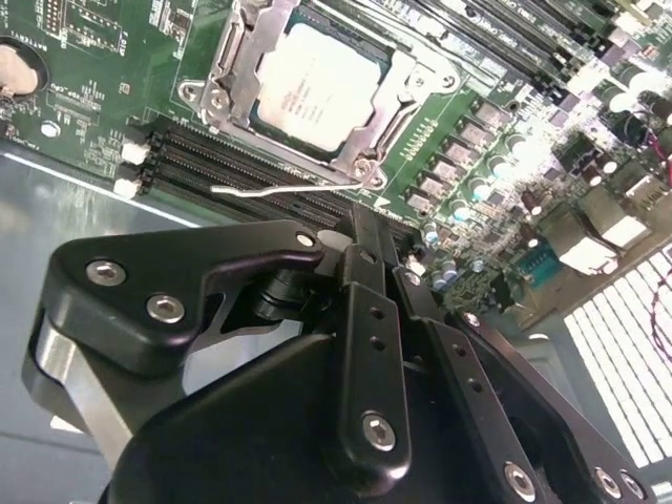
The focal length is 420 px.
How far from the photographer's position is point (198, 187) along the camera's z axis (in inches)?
8.21

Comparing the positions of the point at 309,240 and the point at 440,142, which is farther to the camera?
the point at 440,142

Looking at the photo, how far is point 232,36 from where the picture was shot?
158 mm

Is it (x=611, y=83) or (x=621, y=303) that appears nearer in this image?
(x=611, y=83)

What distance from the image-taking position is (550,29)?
15.8cm

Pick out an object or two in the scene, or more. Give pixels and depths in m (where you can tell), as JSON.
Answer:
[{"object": "thin wire lever", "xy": [277, 190]}, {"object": "cpu", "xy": [315, 89], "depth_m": 0.170}]

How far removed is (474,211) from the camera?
0.723 ft

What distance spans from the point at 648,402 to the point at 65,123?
0.281m

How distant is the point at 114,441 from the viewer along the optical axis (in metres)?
0.063

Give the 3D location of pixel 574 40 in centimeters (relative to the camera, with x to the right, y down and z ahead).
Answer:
(9.3, -8.1, 15.8)

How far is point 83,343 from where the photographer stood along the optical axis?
6.8cm

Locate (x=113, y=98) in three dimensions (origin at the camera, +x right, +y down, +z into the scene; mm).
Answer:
(-97, -67, 181)

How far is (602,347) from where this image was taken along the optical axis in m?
0.195

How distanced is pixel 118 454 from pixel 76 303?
0.024m

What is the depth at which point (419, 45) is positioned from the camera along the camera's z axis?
16.3 centimetres

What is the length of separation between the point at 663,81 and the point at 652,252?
75 mm

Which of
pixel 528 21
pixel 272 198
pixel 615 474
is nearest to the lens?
pixel 615 474
